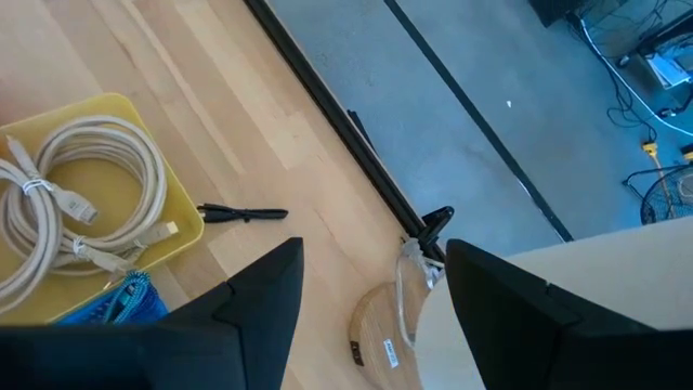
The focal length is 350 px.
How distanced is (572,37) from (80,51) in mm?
2877

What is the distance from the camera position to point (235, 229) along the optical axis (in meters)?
0.443

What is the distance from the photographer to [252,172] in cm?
47.1

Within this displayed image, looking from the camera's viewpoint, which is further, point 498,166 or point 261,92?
point 498,166

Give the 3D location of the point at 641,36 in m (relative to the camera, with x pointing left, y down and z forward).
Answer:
(-2.186, -1.151, 2.563)

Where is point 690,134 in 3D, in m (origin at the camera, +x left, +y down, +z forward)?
(-2.526, -0.423, 2.548)

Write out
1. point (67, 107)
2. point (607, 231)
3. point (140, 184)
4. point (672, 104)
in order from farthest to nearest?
point (672, 104), point (607, 231), point (140, 184), point (67, 107)

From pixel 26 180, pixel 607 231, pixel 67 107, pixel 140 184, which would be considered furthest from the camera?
pixel 607 231

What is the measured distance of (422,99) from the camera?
1.757 m

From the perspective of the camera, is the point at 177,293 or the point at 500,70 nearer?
the point at 177,293

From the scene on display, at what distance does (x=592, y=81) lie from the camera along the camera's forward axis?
7.659 feet

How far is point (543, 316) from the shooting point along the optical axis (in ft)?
0.206

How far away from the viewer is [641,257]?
172 millimetres

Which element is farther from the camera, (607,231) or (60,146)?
(607,231)

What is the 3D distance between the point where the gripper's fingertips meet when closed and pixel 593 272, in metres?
0.149

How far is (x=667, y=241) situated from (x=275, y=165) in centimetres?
41.0

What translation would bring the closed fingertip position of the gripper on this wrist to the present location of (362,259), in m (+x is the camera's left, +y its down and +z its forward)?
(-0.014, 0.074, 0.382)

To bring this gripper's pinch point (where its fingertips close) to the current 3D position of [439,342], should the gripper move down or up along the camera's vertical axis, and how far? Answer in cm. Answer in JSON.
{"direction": "down", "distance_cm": 9.9}

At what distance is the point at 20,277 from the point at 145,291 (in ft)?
0.348

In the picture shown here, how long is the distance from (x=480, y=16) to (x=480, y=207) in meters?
1.228

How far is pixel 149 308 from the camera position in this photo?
0.327m

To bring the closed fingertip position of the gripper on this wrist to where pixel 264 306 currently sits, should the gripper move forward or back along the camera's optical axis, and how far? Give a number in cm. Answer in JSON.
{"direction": "back", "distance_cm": 4.0}

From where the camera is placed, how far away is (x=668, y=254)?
159 mm

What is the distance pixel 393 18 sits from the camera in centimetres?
184.9

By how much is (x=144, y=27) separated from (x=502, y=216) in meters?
1.668

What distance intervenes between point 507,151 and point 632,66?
1553mm

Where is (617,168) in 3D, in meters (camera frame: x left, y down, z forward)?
(-1.693, -0.152, 2.156)
